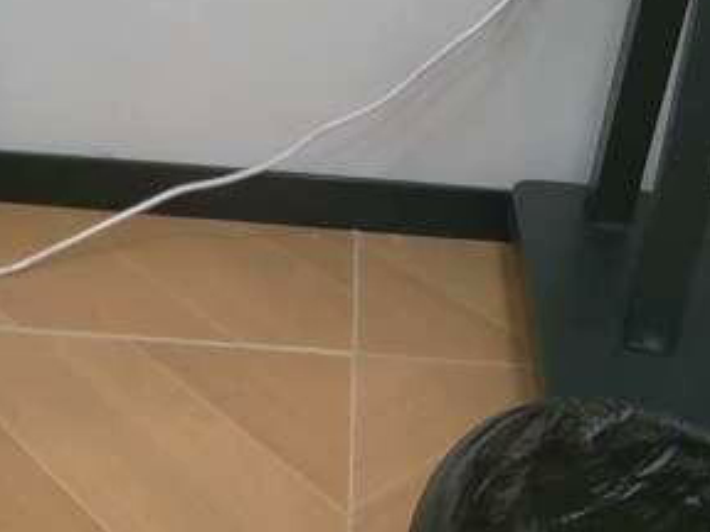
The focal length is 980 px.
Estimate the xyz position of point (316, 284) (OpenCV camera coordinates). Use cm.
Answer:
(-3.7, 2.0, 97.1)

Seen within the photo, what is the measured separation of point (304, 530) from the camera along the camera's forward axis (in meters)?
0.68

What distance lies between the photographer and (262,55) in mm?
985

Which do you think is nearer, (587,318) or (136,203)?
(587,318)

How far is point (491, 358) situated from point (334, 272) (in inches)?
7.81

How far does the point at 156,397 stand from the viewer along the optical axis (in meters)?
0.80

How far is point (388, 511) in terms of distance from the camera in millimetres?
704

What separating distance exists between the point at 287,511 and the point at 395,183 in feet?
1.48

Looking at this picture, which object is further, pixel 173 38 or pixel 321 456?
pixel 173 38

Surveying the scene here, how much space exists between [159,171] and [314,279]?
0.21 m

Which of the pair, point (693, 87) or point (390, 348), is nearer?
point (693, 87)

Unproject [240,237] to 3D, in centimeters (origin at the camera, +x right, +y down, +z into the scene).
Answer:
(-12.0, -2.8, 103.8)

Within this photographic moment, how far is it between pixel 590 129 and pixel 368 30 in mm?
250

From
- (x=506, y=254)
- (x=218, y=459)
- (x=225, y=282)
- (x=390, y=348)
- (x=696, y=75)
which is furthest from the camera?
(x=506, y=254)

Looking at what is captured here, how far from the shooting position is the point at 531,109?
1.01 meters

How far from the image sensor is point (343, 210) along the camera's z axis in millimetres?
1062

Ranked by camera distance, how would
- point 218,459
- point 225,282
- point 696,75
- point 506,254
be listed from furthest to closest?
1. point 506,254
2. point 225,282
3. point 218,459
4. point 696,75

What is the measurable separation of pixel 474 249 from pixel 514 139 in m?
0.12

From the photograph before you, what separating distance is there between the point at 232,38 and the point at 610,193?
0.40m

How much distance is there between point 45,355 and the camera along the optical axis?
835 mm

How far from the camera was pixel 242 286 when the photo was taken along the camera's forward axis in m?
0.96

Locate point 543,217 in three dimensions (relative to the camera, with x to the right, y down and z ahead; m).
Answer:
(0.181, -0.044, 0.937)

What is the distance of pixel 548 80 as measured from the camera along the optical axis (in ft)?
3.25
